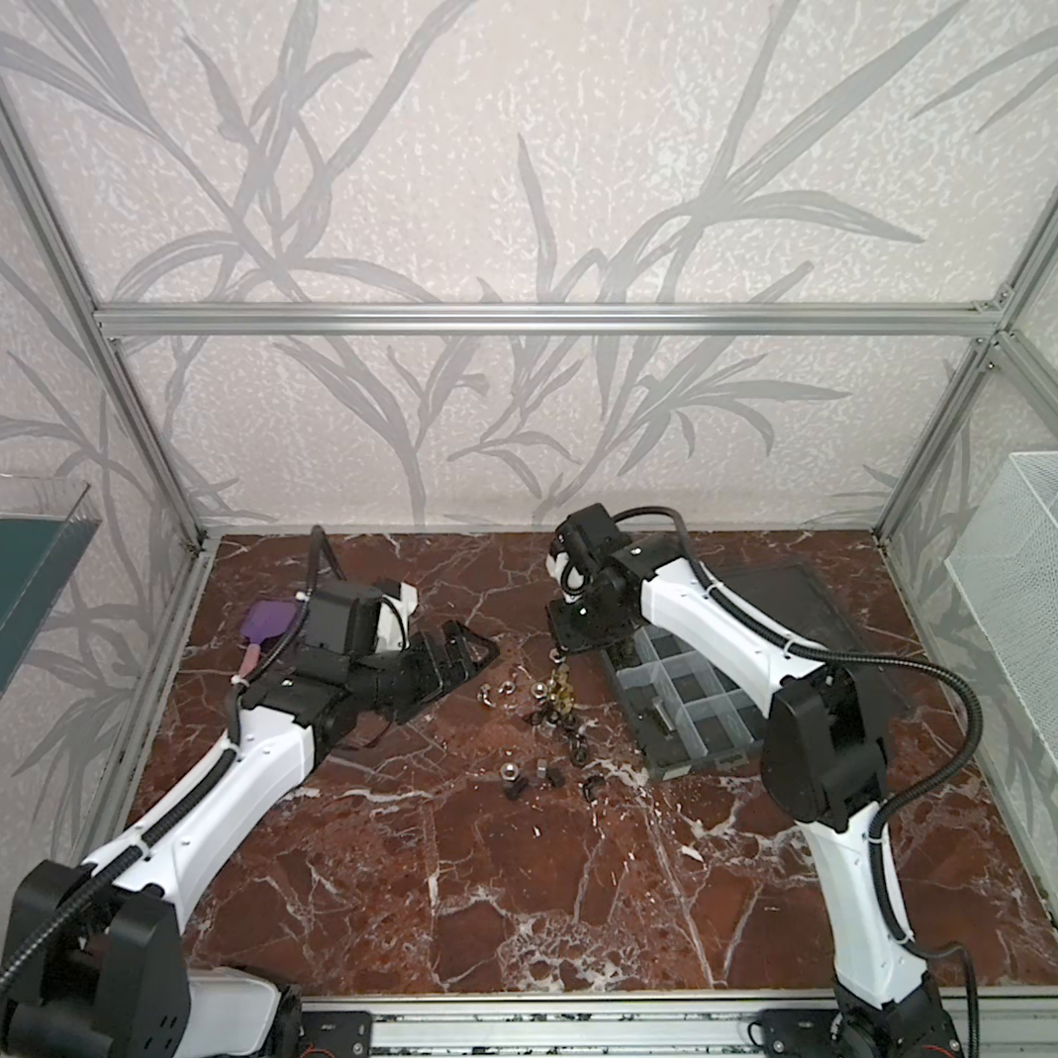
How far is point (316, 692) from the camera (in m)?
0.613
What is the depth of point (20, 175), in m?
0.810
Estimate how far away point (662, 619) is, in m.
0.705
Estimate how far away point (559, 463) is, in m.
1.192
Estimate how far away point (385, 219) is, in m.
0.892
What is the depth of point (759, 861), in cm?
88.4
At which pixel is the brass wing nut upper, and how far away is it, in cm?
(564, 696), 102.4 cm
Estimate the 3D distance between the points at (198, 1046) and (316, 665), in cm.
30.0
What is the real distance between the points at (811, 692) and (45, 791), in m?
0.888
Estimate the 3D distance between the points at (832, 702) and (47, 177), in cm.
101.9
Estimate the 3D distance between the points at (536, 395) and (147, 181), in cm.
55.2
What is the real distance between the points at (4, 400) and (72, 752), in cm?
44.2
